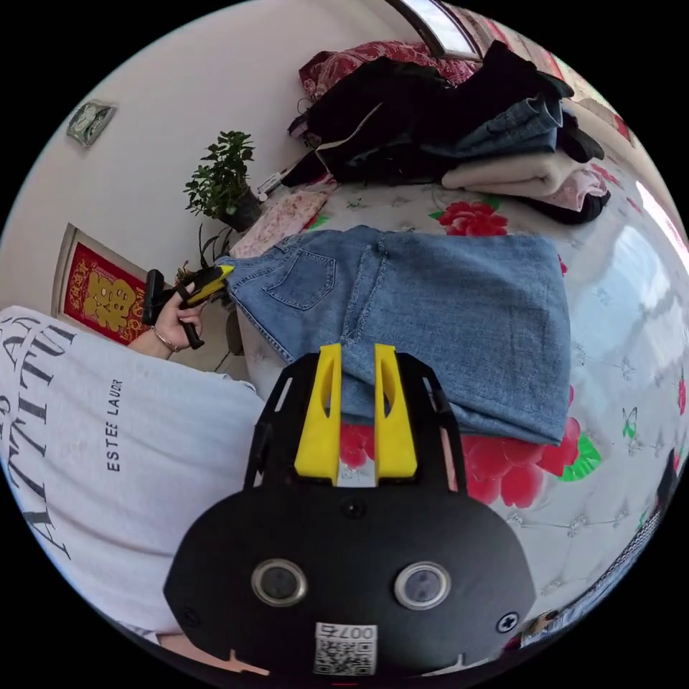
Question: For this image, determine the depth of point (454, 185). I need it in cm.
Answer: Around 38.9 cm

